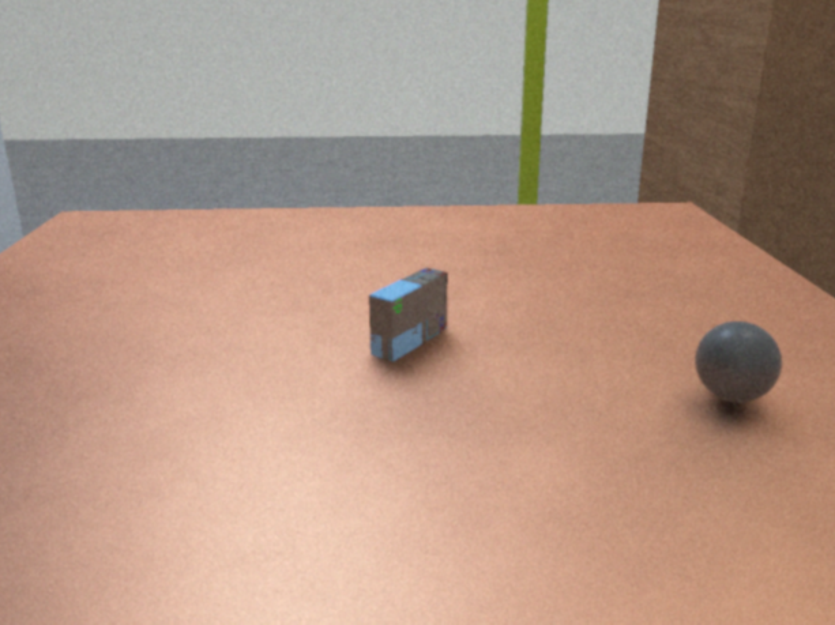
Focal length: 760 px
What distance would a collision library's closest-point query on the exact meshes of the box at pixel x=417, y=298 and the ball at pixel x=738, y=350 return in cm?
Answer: Approx. 15.4 centimeters.
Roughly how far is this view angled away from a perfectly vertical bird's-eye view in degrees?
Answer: Approx. 67°.
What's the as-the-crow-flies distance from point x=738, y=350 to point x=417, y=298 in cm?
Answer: Approx. 18.0 centimeters.
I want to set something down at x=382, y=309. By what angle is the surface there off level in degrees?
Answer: Approx. 90°.
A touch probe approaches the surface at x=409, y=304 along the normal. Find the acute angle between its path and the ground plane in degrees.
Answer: Approx. 0°.
